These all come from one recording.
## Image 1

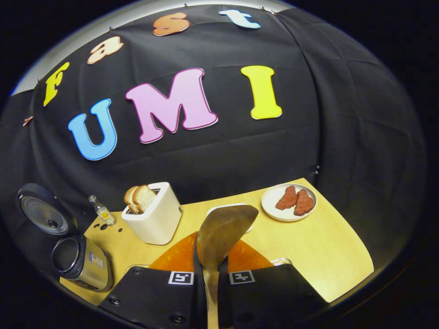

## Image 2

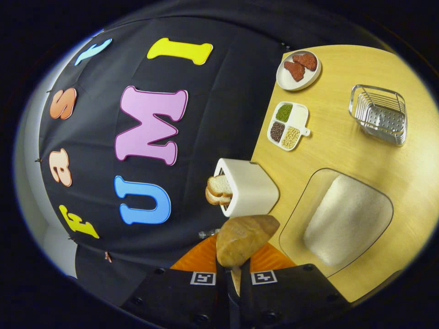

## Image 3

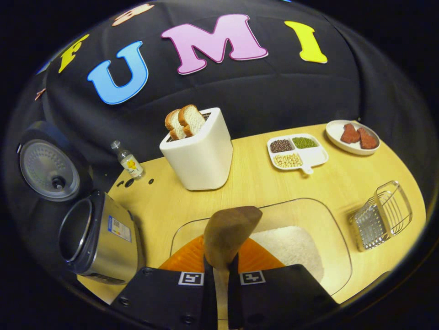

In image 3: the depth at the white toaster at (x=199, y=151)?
0.283 m
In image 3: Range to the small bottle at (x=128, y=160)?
0.455 m
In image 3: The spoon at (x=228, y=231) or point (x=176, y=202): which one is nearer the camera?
the spoon at (x=228, y=231)
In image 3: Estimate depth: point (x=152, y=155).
0.662 m
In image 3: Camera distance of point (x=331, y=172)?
0.275 m
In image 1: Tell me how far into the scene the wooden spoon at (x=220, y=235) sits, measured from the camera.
0.089 m
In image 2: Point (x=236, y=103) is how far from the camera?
0.616 m
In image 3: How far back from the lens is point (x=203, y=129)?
0.293 m
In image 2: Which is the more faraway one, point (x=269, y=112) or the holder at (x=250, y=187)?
point (x=269, y=112)
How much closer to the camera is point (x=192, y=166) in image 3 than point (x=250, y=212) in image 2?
0.110 m
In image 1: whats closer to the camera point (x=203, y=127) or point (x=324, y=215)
point (x=324, y=215)
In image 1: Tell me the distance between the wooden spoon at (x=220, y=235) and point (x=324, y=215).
0.470 m
